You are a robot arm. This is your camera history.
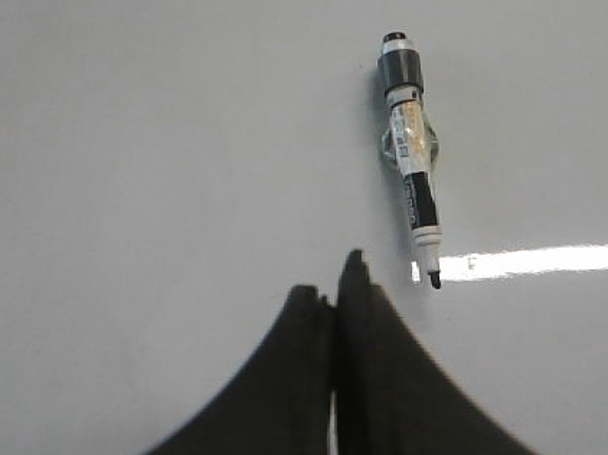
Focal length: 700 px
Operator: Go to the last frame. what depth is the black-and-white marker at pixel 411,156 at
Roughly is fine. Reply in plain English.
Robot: Around 35 centimeters.
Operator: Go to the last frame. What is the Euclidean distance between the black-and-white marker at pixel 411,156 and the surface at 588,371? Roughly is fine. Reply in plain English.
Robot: Roughly 14 centimeters in a straight line.
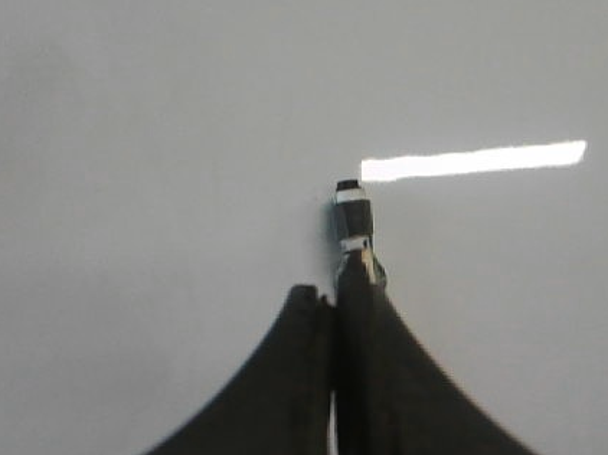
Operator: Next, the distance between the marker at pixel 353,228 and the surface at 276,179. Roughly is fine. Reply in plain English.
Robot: About 6 centimeters apart.
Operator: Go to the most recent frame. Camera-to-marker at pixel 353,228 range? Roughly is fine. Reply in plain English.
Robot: It's roughly 41 centimeters from the lens.
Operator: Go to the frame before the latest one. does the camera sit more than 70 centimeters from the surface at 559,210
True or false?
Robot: False
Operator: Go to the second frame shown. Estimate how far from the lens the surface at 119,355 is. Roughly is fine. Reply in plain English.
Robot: Roughly 43 centimeters.
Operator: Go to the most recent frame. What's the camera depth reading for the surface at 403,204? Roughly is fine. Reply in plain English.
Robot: It's roughly 42 centimeters from the lens.
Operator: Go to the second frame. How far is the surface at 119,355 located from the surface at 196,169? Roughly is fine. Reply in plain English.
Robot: ~12 centimeters
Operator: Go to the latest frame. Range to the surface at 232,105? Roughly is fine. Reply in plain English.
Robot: That's 43 centimeters.
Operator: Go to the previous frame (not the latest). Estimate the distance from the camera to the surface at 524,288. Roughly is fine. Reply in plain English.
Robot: I'd estimate 36 centimeters.
